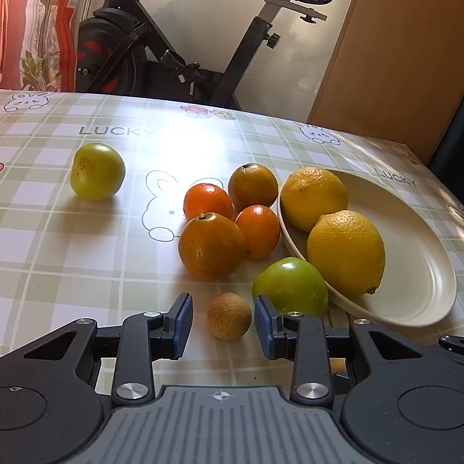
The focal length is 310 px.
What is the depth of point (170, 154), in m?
0.312
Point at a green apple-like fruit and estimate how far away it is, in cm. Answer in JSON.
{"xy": [290, 286], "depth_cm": 16.7}
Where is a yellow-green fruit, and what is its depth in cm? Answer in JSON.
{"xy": [97, 171], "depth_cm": 20.9}
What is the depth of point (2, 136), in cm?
27.4
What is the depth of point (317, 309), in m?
0.168
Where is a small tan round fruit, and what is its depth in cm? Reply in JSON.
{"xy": [229, 316], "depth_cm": 16.4}
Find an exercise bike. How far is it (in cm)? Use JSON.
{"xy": [156, 41], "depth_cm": 92.3}
